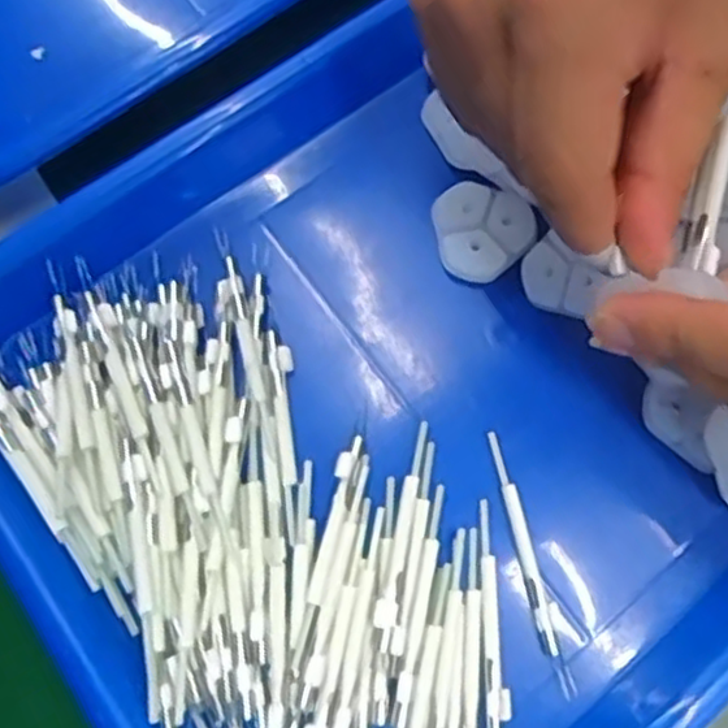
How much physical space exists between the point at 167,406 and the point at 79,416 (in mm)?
26

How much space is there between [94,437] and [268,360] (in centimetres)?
5.9

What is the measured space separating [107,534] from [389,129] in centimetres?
17.7

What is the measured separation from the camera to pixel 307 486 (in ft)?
0.911

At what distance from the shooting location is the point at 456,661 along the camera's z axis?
0.261m

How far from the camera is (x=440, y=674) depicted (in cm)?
26.0

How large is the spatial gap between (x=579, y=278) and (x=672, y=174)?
0.230ft

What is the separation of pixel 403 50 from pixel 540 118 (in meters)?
0.135

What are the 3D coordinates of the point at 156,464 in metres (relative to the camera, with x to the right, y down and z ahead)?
(-0.063, 0.029, 0.271)

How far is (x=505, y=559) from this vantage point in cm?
27.0

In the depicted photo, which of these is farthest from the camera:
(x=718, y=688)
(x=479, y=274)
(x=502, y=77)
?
(x=479, y=274)

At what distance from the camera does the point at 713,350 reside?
0.186 meters

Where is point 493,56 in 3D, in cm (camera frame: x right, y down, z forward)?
(3.2, -7.6, 19.2)

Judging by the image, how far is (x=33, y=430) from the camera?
276 millimetres

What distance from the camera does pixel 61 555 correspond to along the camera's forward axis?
0.885 feet

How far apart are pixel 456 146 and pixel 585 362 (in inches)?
3.70

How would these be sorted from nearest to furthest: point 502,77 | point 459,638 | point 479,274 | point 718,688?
1. point 502,77
2. point 718,688
3. point 459,638
4. point 479,274

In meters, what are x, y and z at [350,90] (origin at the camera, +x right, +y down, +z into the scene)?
(-0.004, -0.105, 0.306)

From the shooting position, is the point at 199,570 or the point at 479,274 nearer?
the point at 199,570

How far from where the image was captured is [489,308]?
29.6cm

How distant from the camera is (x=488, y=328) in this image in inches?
11.60

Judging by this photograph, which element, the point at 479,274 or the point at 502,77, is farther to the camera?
the point at 479,274

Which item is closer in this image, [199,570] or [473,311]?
[199,570]
